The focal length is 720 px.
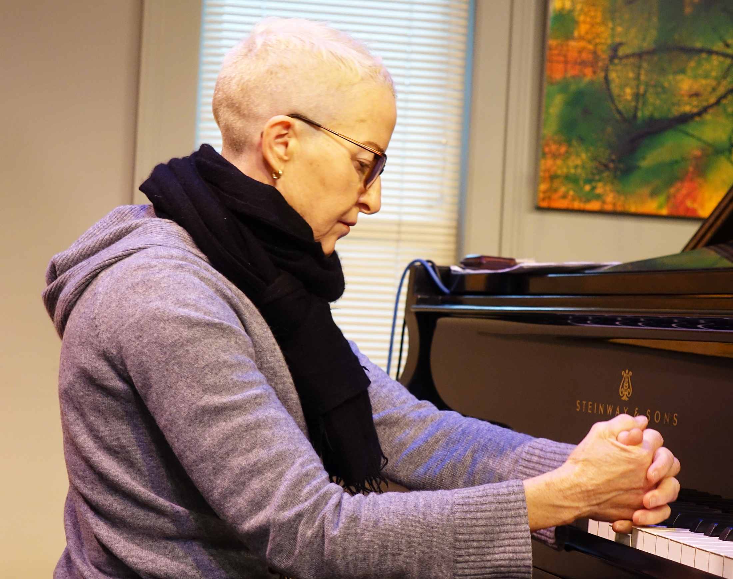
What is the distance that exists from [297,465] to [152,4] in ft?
8.16

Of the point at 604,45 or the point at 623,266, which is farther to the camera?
the point at 604,45

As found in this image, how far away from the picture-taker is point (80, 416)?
94 cm

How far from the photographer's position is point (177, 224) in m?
1.03

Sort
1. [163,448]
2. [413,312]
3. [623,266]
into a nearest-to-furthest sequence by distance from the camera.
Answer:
[163,448], [623,266], [413,312]

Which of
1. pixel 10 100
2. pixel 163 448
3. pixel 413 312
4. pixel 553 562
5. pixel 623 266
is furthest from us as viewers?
pixel 10 100

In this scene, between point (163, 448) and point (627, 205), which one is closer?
point (163, 448)

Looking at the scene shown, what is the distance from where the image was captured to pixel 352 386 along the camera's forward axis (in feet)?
3.57

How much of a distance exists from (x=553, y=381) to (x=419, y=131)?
186 cm

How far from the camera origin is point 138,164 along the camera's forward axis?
2812 mm

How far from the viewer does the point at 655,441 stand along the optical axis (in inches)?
36.9

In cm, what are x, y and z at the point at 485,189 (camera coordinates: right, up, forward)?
(49, 41, 296)

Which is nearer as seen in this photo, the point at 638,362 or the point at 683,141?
the point at 638,362

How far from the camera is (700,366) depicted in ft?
3.66

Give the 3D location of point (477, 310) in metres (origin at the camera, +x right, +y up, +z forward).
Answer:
(0.25, -0.05, 1.64)

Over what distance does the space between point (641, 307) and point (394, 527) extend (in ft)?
2.26

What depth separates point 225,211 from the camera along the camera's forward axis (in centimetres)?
103

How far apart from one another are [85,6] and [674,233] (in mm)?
2533

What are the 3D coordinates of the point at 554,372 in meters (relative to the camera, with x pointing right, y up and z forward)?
(0.37, -0.16, 1.41)

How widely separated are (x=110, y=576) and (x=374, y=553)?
385 mm

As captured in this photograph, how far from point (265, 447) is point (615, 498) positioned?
44 centimetres

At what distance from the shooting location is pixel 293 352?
1054 mm

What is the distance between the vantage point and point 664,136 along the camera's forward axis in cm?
293
